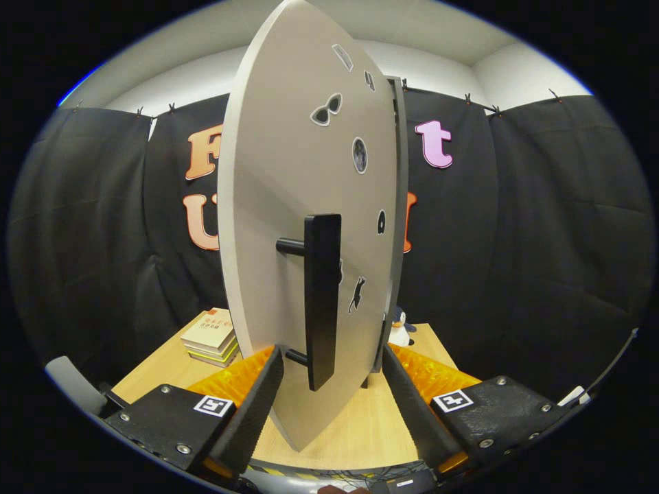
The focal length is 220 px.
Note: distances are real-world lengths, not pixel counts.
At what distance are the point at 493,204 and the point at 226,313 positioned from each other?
1.242 m

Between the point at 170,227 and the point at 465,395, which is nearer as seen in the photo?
the point at 465,395

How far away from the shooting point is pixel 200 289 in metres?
0.924

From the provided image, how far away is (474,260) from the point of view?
33.73 inches

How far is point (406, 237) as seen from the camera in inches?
34.01

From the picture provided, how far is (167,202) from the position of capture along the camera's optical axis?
85.2 centimetres

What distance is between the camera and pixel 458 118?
734mm

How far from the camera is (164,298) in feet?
2.871

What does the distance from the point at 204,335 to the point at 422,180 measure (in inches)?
40.11

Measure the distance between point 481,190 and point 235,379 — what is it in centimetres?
107.2

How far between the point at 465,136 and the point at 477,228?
0.479m

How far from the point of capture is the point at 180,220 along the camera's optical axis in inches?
34.13

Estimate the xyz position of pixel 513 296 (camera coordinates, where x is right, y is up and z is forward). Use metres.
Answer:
(0.892, -0.258, 0.793)

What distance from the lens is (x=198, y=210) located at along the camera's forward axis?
85.4 cm

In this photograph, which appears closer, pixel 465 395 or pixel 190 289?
pixel 465 395

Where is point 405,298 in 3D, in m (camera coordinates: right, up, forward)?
(0.330, -0.251, 0.913)

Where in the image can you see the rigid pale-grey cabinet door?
[285,205]
